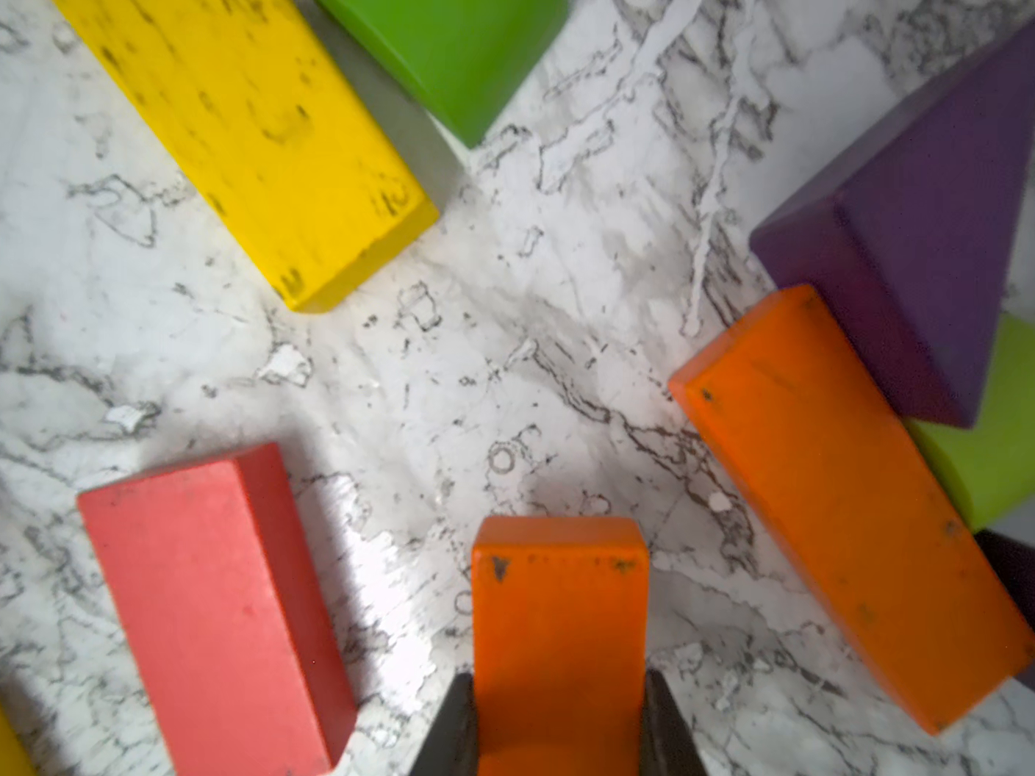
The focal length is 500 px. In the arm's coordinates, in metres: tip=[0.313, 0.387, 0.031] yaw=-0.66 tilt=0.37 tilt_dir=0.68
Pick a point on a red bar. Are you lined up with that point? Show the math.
Red bar: at (212, 619)
Going straight down, the gripper lands at: (561, 711)
Error right in the image: about -0.063 m
Error up in the image: about 0.018 m
Image right, in the arm's axes = (cos(yaw), sin(yaw)) = (cos(-0.66), sin(-0.66)) = (0.790, -0.613)
Image up, in the arm's axes = (-sin(yaw), cos(yaw)) = (0.613, 0.790)
Move = error right * image right + error up * image up = -0.063 * (0.790, -0.613) + 0.018 * (0.613, 0.790) = (-0.039, 0.053) m
New position = tip + move = (0.313, 0.387) + (-0.039, 0.053) = (0.274, 0.440) m
Distance to move = sqrt((-0.039)^2 + 0.053^2) = 0.066 m
Lined up (within 0.02 m)? 0.066 >= 0.02, so no
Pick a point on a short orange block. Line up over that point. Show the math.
Short orange block: at (561, 611)
Going straight down, the gripper lands at: (561, 711)
Error right in the image: about -0.001 m
Error up in the image: about 0.024 m
Image right, in the arm's axes = (cos(yaw), sin(yaw)) = (cos(-0.66), sin(-0.66)) = (0.790, -0.613)
Image up, in the arm's axes = (-sin(yaw), cos(yaw)) = (0.613, 0.790)
Move = error right * image right + error up * image up = -0.001 * (0.790, -0.613) + 0.024 * (0.613, 0.790) = (0.014, 0.020) m
New position = tip + move = (0.313, 0.387) + (0.014, 0.020) = (0.327, 0.407) m
Distance to move = sqrt(0.014^2 + 0.020^2) = 0.024 m
Lined up already (within 0.02 m)? 0.024 >= 0.02, so no
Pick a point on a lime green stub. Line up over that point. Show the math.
Lime green stub: at (1020, 428)
Going straight down, the gripper lands at: (561, 711)
Error right in the image: about 0.085 m
Error up in the image: about 0.051 m
Image right, in the arm's axes = (cos(yaw), sin(yaw)) = (cos(-0.66), sin(-0.66)) = (0.790, -0.613)
Image up, in the arm's axes = (-sin(yaw), cos(yaw)) = (0.613, 0.790)
Move = error right * image right + error up * image up = 0.085 * (0.790, -0.613) + 0.051 * (0.613, 0.790) = (0.098, -0.012) m
New position = tip + move = (0.313, 0.387) + (0.098, -0.012) = (0.411, 0.375) m
Distance to move = sqrt(0.098^2 + (-0.012)^2) = 0.099 m
Lined up already (within 0.02 m)? 0.099 >= 0.02, so no
